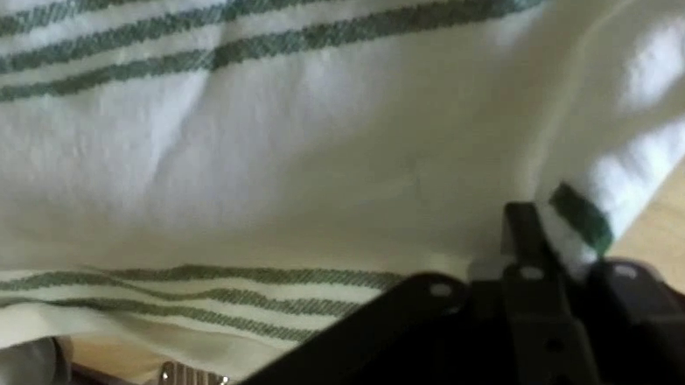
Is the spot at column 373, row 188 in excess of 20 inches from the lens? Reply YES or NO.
NO.
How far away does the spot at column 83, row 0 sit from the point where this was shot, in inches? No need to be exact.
~7 inches.
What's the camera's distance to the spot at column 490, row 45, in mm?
~168 millimeters.
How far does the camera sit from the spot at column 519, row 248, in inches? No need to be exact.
~6 inches.
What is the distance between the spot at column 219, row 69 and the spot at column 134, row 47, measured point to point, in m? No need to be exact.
~0.02 meters.
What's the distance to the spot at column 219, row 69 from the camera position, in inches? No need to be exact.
~7 inches.
